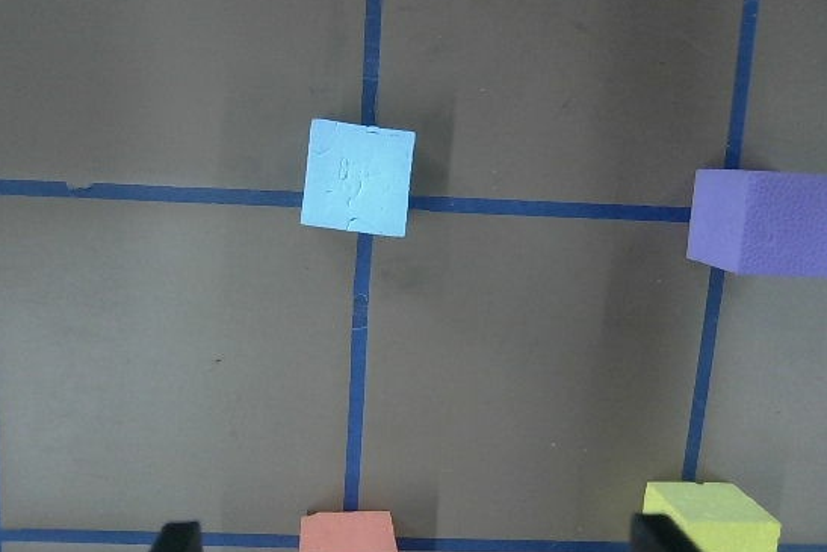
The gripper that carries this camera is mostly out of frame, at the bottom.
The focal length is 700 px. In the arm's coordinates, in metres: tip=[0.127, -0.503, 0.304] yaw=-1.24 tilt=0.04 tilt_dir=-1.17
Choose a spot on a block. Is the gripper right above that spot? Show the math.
Block: at (348, 548)
Spot straight below the gripper: (362, 317)
Gap right in the picture ≈ -0.014 m
Gap up in the picture ≈ -0.141 m
Picture right, in the arm's axes = (cos(yaw), sin(yaw)) = (cos(-1.24), sin(-1.24)) = (0.325, -0.946)
Picture up, in the arm's axes = (-sin(yaw), cos(yaw)) = (0.946, 0.325)
Move = gap right × picture right + gap up × picture up = -0.014 × (0.325, -0.946) + (-0.141) × (0.946, 0.325) = (-0.138, -0.033) m
Target = tip + move = (0.127, -0.503) + (-0.138, -0.033) = (-0.011, -0.536) m
Distance to move = √((-0.138)² + (-0.033)²) = 0.142 m
Lined up (within 0.02 m)? 0.142 ≥ 0.02, so no
